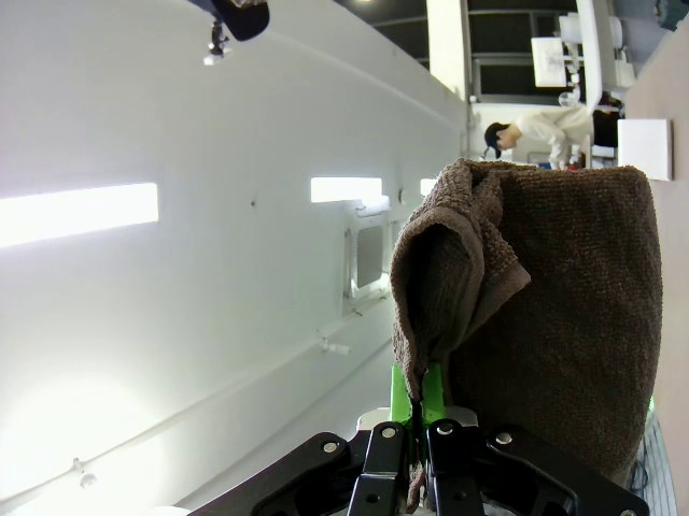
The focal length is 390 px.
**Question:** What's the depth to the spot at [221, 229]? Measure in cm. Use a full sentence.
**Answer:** The estimated depth of the spot at [221, 229] from the camera is 196.8 cm.

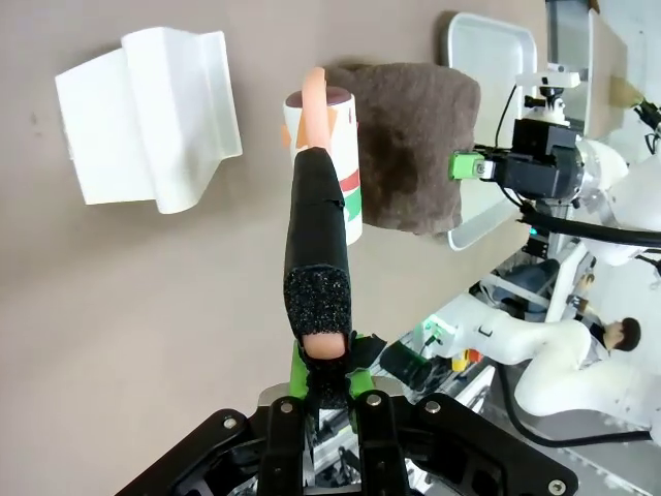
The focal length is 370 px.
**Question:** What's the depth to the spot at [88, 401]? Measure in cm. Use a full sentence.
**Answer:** The estimated depth of the spot at [88, 401] from the camera is 28.9 cm.

